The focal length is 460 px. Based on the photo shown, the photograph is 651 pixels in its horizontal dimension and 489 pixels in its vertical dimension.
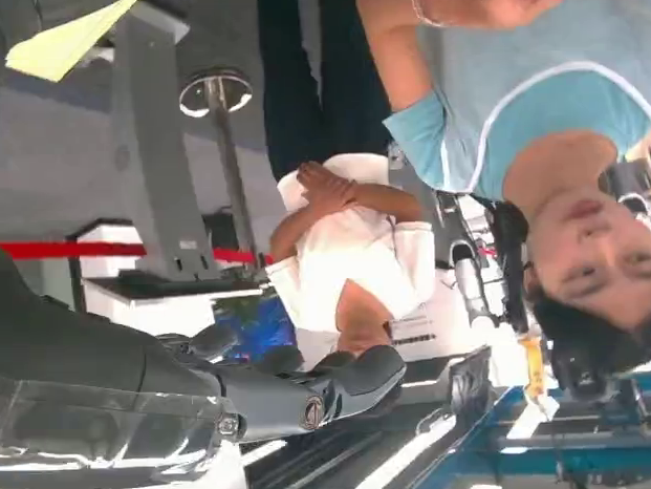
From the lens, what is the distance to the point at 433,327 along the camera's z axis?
27.546 feet

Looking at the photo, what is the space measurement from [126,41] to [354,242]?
114.5cm

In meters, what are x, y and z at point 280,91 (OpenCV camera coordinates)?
(-0.128, -0.424, 1.254)

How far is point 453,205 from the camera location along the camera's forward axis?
194.9cm

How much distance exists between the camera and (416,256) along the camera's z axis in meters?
1.062

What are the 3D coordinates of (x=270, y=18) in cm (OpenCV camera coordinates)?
(-16.6, -68.1, 135.6)

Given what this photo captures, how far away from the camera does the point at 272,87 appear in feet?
4.193

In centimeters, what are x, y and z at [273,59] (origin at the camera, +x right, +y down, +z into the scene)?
(-15.4, -53.5, 130.3)

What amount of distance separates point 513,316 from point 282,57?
1.318 m

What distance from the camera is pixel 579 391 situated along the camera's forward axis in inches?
73.93

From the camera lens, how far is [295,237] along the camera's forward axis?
42.42 inches

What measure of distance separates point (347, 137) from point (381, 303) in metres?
0.430

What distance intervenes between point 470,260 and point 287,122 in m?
1.031

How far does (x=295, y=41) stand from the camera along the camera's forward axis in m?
1.334

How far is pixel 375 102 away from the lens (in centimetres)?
120.4

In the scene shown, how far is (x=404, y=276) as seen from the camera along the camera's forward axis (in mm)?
1047
